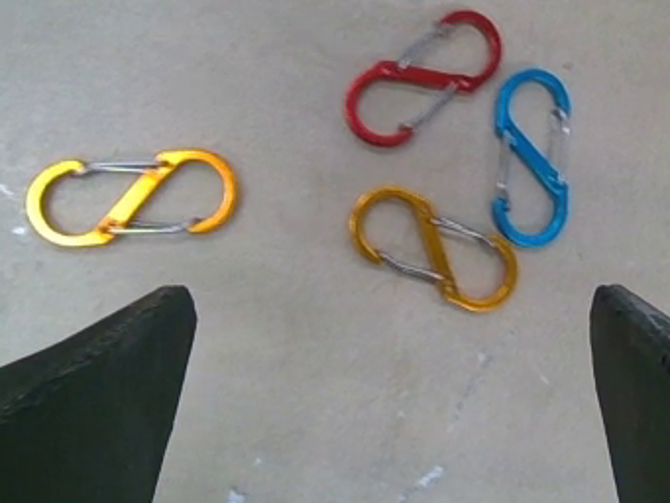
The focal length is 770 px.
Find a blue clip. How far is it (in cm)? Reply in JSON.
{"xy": [511, 138], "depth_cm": 22.1}
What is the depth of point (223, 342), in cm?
20.5
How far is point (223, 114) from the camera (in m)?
0.21
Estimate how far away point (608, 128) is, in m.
0.23
